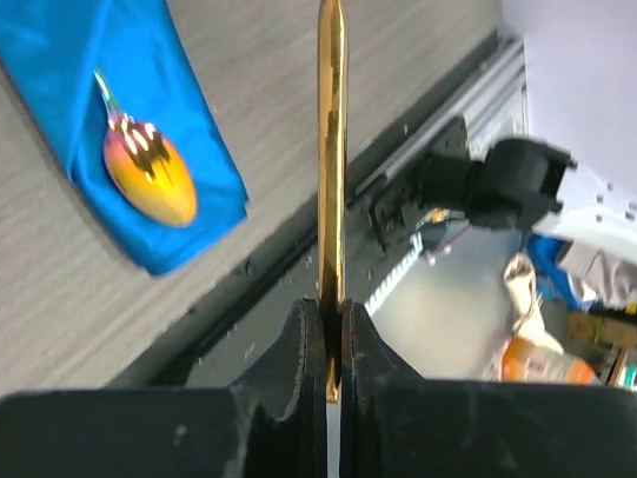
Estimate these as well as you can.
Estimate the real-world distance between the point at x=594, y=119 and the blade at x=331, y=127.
about 28.2 inches
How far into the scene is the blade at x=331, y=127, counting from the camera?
about 4.3 inches
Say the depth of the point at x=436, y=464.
about 1.2 inches
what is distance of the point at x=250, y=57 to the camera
about 13.1 inches
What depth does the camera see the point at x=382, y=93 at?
about 17.7 inches
